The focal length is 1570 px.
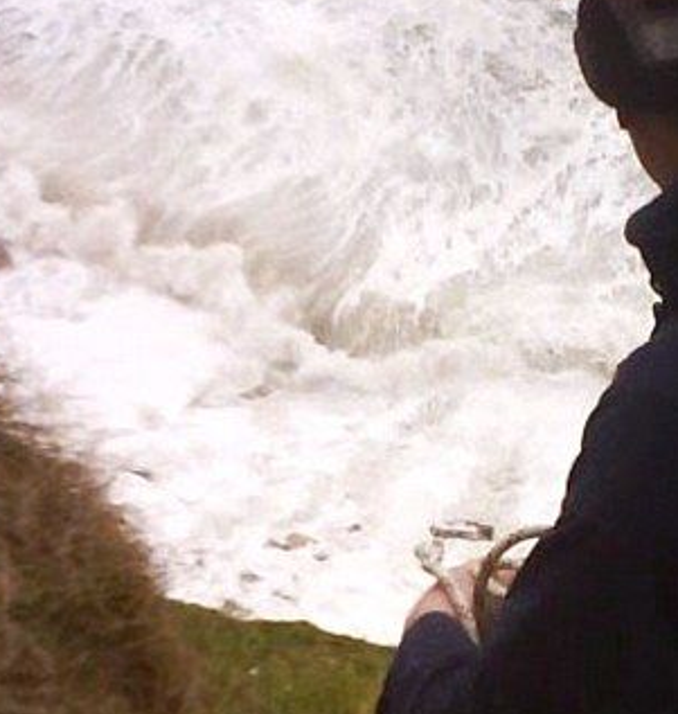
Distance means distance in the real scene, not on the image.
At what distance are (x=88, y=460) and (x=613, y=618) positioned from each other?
83.7 inches

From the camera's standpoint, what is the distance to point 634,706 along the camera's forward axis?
178 cm

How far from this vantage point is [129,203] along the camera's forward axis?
7249 millimetres

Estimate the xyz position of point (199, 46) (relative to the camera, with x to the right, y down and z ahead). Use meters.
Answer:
(-0.74, -1.64, 8.56)

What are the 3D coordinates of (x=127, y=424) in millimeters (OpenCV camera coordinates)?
(-740, 239, 5555)

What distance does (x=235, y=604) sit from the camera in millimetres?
4575

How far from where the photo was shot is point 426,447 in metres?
5.89

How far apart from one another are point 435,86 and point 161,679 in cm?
594

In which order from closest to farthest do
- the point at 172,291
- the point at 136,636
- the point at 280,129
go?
1. the point at 136,636
2. the point at 172,291
3. the point at 280,129

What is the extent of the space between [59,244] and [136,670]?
4066mm

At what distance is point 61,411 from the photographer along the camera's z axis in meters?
4.50

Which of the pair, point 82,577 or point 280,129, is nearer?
point 82,577

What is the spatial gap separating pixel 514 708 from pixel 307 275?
5240mm

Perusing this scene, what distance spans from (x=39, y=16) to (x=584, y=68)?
7.00 metres

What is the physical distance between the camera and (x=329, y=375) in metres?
6.31

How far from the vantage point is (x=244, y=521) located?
509cm

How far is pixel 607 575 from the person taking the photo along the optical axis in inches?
68.7

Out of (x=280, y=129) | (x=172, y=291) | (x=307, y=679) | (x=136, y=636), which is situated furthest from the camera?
(x=280, y=129)

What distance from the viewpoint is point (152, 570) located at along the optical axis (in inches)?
127

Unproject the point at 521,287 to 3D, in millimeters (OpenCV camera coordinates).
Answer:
(829, -316, 7139)

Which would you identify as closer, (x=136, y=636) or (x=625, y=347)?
(x=136, y=636)

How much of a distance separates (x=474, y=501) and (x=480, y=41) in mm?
3957

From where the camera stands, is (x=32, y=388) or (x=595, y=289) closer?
(x=32, y=388)
